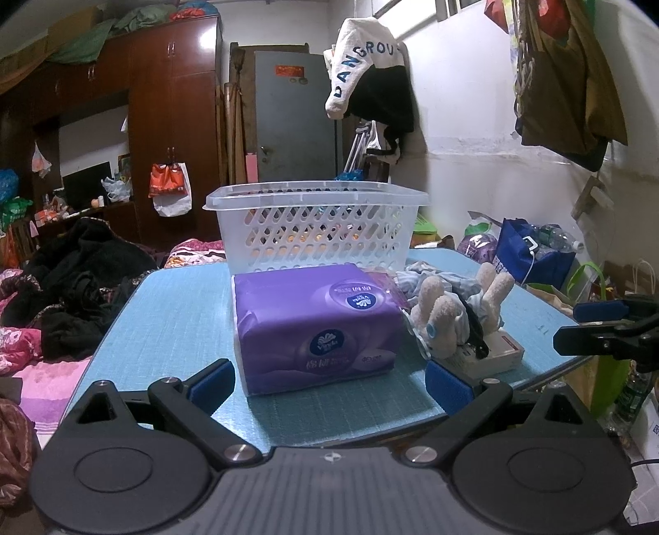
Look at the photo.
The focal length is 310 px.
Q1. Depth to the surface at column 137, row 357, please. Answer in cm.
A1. 25.5 cm.

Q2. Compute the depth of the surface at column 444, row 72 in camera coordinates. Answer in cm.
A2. 102.7 cm.

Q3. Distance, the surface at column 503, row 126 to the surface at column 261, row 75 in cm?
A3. 226.4 cm.

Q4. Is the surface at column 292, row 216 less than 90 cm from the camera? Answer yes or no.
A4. Yes.

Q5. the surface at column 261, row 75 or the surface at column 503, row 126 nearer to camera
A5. The surface at column 503, row 126.

